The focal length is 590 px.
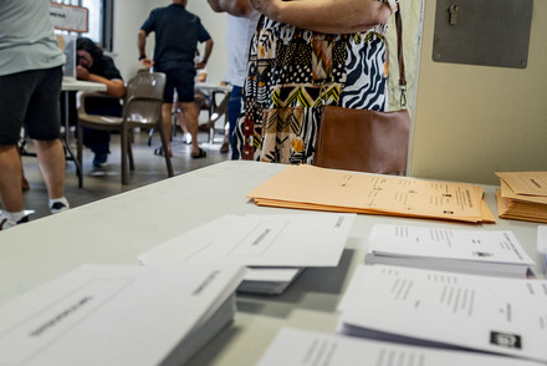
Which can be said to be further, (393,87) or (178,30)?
(178,30)

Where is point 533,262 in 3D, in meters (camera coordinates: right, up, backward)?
(0.33, -0.10, -0.69)

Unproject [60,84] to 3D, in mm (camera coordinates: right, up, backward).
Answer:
(-971, 474, -3022)

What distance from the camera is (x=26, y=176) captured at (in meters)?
4.71

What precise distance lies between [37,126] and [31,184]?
1478mm

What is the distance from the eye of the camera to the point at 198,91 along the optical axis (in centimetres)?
645

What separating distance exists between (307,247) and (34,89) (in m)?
2.48

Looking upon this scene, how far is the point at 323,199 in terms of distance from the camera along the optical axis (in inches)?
38.5

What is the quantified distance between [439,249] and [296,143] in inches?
32.7

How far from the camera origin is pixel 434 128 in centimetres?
133

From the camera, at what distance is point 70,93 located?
5.23 meters

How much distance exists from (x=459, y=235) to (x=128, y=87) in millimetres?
4266

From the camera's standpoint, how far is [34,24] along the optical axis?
2748mm

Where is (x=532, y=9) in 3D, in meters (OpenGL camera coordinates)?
(0.58, 0.39, -1.22)

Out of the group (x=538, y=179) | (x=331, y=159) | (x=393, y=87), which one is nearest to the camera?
(x=538, y=179)

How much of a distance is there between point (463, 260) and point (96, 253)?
417mm

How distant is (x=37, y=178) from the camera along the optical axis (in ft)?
15.1

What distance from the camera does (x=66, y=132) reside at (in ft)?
14.9

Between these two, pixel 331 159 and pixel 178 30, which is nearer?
pixel 331 159

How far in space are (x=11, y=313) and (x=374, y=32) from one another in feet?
3.76

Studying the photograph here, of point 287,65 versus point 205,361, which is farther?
point 287,65

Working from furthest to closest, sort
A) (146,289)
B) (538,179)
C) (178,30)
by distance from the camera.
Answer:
(178,30) → (538,179) → (146,289)

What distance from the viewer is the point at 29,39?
2744 millimetres
